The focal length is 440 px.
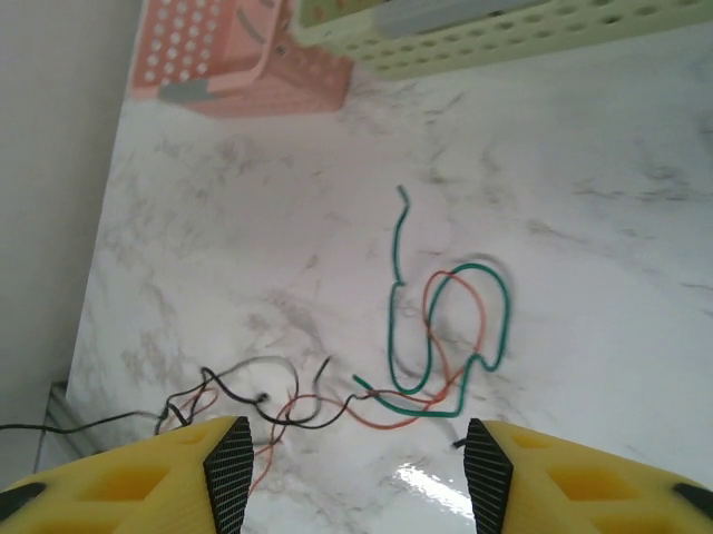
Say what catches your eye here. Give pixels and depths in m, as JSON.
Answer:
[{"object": "pink basket", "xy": [224, 56], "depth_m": 0.455}]

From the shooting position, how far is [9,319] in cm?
62.9

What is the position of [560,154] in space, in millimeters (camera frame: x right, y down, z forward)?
(107, -61, 230)

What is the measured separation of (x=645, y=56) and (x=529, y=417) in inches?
7.32

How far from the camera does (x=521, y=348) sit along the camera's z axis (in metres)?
0.230

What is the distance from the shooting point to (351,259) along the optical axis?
1.034 feet

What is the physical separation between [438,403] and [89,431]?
525 mm

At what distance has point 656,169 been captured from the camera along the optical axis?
0.201m

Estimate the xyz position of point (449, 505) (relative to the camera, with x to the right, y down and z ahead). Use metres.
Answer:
(0.052, 0.133, 0.246)

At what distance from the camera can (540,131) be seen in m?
0.238

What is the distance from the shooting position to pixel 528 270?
0.233 metres

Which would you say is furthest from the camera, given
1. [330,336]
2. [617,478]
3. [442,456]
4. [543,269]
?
[330,336]

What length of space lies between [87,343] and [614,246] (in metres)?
0.656

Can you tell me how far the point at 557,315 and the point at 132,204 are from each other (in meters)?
0.540

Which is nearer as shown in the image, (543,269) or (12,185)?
(543,269)

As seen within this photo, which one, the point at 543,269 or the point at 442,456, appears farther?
the point at 442,456

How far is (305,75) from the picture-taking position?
11.86 inches

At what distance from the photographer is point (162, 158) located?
1.746ft
